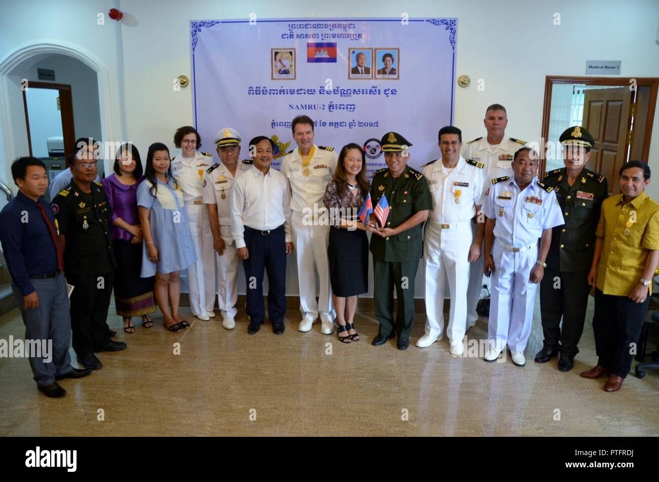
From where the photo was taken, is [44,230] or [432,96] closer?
[44,230]

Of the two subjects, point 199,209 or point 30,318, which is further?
point 199,209

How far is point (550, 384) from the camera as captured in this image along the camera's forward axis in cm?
363

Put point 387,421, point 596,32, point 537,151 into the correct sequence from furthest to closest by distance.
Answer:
point 596,32 > point 537,151 > point 387,421

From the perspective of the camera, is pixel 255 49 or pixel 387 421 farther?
pixel 255 49

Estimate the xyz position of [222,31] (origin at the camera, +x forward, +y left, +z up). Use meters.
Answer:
(4.72, 0.98, 1.92)

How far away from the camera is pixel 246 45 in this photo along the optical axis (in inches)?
186

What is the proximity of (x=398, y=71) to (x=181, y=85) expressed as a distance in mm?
2031

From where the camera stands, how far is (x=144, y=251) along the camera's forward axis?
4227mm

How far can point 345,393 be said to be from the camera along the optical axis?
11.4 feet

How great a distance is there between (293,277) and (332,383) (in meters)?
1.68

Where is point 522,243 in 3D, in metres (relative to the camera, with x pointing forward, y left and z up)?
(3.71, -1.40, -0.02)

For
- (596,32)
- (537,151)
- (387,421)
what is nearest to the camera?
(387,421)

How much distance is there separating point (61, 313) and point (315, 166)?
7.21ft

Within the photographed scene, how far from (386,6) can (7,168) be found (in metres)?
4.20

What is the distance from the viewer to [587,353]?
13.5 feet

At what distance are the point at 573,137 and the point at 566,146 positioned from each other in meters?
0.08

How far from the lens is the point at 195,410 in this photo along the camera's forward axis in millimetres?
3281

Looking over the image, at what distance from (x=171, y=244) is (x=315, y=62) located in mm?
2092

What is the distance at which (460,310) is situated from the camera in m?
4.18

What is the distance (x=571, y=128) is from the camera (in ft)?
12.0

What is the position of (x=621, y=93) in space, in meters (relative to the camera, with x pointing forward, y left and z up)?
(4.94, -2.81, 1.42)

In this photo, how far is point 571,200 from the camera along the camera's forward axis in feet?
12.0
